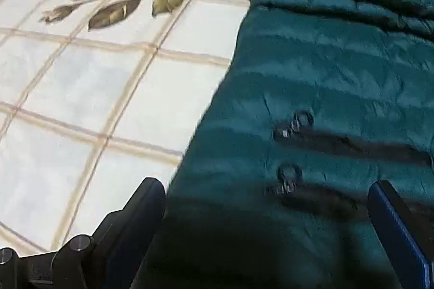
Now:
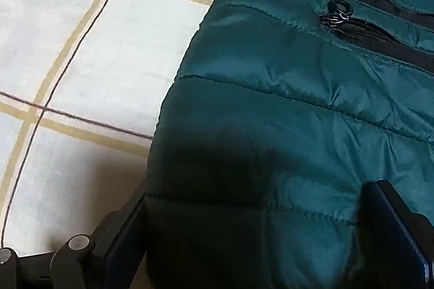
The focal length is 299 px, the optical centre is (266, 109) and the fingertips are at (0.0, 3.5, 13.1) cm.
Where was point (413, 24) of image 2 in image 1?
[377, 162]
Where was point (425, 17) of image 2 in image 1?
[392, 150]
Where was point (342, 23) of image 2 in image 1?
[287, 192]
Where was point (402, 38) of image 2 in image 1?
[357, 189]
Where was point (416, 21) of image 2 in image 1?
[382, 156]
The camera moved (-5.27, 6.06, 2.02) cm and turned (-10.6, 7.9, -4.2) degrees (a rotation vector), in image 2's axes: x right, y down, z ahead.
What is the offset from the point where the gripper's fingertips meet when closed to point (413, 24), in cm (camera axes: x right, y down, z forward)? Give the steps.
Same point in image 1: (377, 162)
Lens distortion: too large to triangulate
Depth by eye ≈ 17.0 cm
Right of the camera ≈ 9.5 cm
Down from the camera ≈ -5.5 cm
Offset = (right, down, depth) − fingertips = (9.5, -5.5, 17.0) − (0.0, 3.5, 13.1) = (9.5, -9.0, 3.9) cm
Between the fingers? no
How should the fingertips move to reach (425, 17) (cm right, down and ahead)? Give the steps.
Same point in image 1: (392, 150)
Lens distortion: too large to triangulate
Depth by eye ≈ 17.8 cm
Right of the camera ≈ 10.9 cm
Down from the camera ≈ -6.4 cm
Offset = (right, down, depth) − fingertips = (10.9, -6.4, 17.8) − (0.0, 3.5, 13.1) = (10.9, -9.9, 4.7) cm
Between the fingers? no
